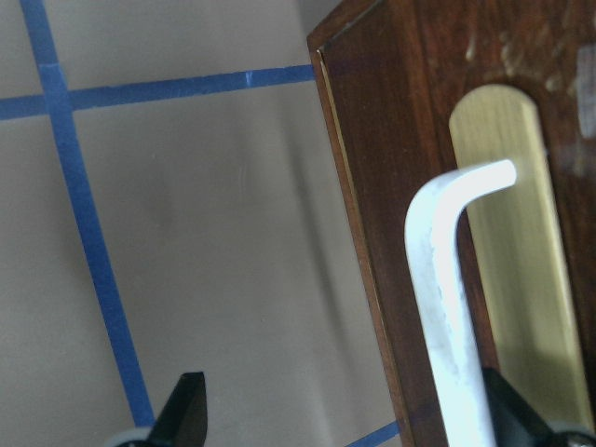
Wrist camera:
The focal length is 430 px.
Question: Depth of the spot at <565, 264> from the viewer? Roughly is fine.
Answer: Maybe 13 centimetres.

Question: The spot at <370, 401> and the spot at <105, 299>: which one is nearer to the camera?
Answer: That's the spot at <105, 299>.

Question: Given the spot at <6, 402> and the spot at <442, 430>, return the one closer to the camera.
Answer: The spot at <6, 402> is nearer the lens.

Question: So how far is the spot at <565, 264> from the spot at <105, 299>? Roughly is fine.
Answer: Roughly 21 centimetres.

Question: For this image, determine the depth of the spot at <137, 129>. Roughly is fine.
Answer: 23 centimetres or so.

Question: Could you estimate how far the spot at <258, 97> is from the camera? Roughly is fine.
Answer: Estimated at 25 centimetres.

